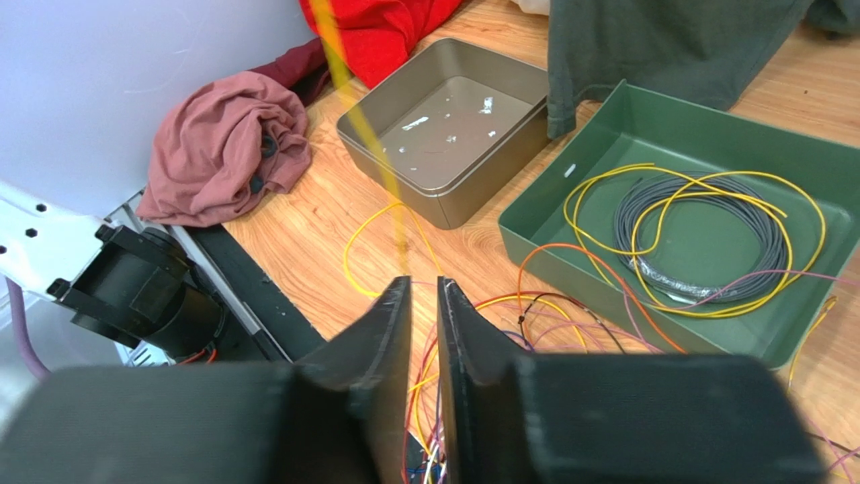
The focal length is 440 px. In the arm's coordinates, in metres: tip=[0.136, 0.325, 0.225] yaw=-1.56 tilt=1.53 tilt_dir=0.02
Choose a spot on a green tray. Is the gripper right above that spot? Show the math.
Green tray: at (696, 126)
Where the gripper would land: (510, 433)
Error right in the picture ≈ 0.191 m
Error up in the picture ≈ 0.223 m
Picture right, in the arm's axes = (cos(yaw), sin(yaw)) = (cos(-1.56), sin(-1.56)) = (0.011, -1.000)
Picture up, in the arm's axes = (-sin(yaw), cos(yaw)) = (1.000, 0.011)
Move = error right × picture right + error up × picture up = 0.191 × (0.011, -1.000) + 0.223 × (1.000, 0.011) = (0.225, -0.189) m
Target = tip + move = (0.136, 0.325) + (0.225, -0.189) = (0.361, 0.136) m
Distance to move = √(0.225² + (-0.189)²) = 0.294 m
Lined up (within 0.02 m)? 0.294 ≥ 0.02, so no
